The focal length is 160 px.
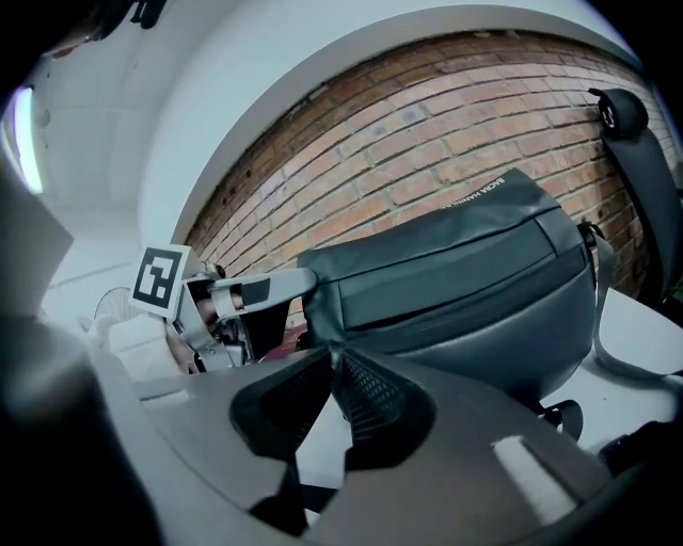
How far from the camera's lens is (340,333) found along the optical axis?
0.145m

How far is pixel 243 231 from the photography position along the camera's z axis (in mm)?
572

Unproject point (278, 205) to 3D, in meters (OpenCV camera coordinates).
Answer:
(-0.208, -0.212, 0.482)

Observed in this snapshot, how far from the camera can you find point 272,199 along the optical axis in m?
0.486

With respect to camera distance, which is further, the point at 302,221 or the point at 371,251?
the point at 302,221

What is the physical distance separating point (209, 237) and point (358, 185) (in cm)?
78.7

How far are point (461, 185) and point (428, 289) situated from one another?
1.101 feet

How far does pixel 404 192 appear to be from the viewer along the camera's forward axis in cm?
34.3

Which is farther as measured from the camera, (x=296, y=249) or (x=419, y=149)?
(x=296, y=249)

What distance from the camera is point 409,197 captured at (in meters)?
0.342

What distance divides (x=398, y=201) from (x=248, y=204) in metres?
0.527

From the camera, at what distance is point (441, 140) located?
278 millimetres

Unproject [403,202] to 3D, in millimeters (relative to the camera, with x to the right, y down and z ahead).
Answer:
(145, -161, 349)

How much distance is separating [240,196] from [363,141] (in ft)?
1.620

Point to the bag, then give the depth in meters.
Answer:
(470, 287), 0.106 meters

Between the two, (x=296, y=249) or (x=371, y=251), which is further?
(x=296, y=249)

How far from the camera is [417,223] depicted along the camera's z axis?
0.511 feet

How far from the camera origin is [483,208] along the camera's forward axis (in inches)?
4.67
